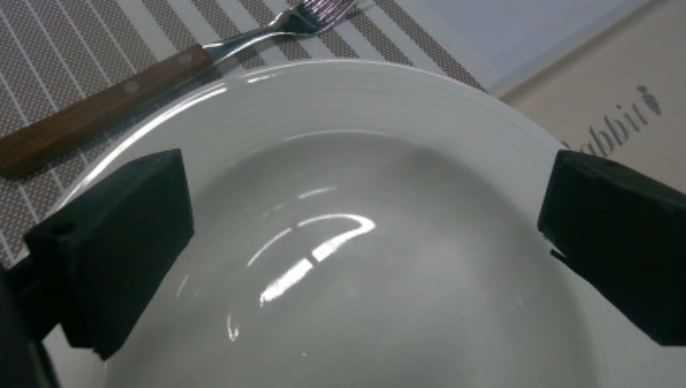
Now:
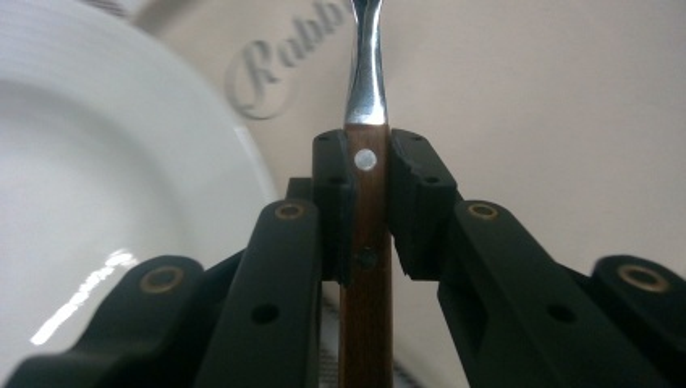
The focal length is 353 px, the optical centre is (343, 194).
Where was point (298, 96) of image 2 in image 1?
hidden
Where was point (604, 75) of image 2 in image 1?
out of view
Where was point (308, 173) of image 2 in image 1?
hidden
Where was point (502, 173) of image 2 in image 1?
out of view
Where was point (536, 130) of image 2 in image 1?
out of view
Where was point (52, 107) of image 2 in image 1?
[444, 170]
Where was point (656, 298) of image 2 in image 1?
on the gripper
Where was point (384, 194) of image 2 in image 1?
out of view
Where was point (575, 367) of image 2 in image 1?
on the gripper
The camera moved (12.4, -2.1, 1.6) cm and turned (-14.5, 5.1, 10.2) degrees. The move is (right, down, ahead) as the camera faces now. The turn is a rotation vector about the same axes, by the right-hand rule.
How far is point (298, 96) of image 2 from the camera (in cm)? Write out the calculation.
In image 1: hidden, so can't triangulate
Depth ~ 15.6 cm
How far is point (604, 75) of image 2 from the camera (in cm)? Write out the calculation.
In image 1: out of view, so can't triangulate
Depth ~ 17.9 cm
